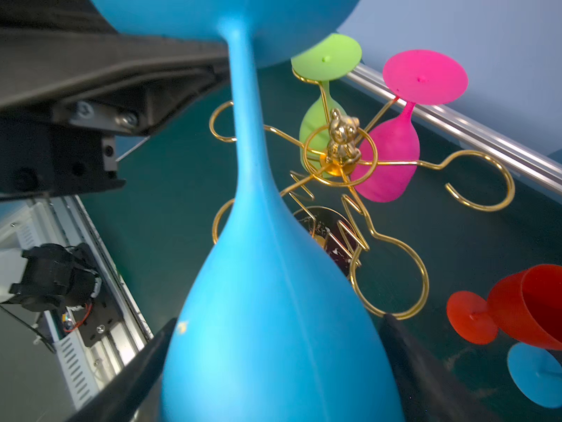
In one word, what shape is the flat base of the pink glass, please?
Round
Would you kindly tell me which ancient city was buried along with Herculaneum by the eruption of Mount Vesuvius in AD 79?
Pompeii was buried by the eruption of Mount Vesuvius in AD 79.
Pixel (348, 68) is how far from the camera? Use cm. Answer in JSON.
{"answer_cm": 23.8}
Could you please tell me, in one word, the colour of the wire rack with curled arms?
Gold
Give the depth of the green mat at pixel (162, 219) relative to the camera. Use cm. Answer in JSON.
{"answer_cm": 54.5}
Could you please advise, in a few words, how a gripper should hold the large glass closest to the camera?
Gently, by its stem.
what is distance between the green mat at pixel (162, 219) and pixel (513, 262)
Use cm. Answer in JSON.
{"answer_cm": 70.6}
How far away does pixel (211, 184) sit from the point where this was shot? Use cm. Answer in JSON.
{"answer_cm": 57.0}
